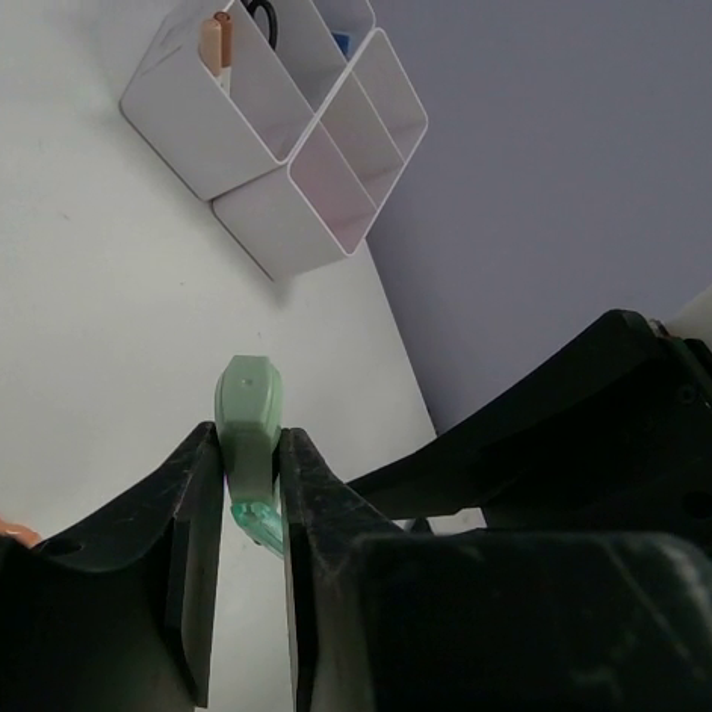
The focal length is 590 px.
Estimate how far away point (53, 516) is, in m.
0.27
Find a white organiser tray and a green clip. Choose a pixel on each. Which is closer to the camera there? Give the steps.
White organiser tray: at (298, 157), depth ≈ 43.9 cm
Green clip: at (248, 399), depth ≈ 12.8 cm
Compare the depths: 12.8 < 43.9
Closer to the camera: green clip
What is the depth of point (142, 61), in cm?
40.0
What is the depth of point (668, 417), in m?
0.17
